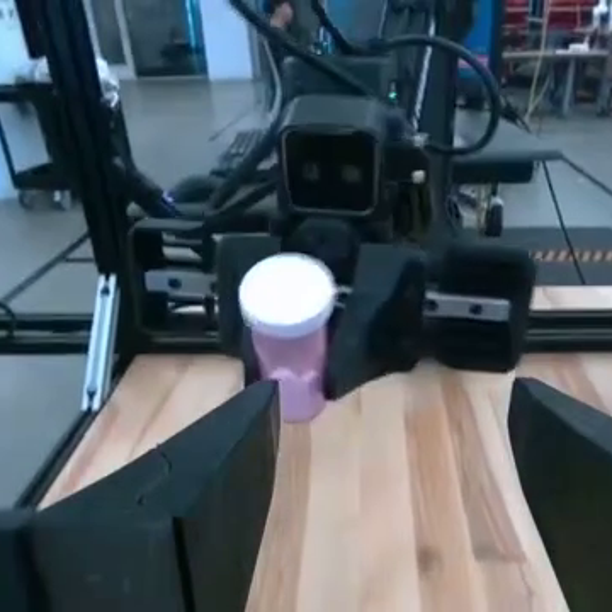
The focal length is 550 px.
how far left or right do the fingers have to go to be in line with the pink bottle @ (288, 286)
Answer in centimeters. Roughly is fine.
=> 3 centimetres to the left
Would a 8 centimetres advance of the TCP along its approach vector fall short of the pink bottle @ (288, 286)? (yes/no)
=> no
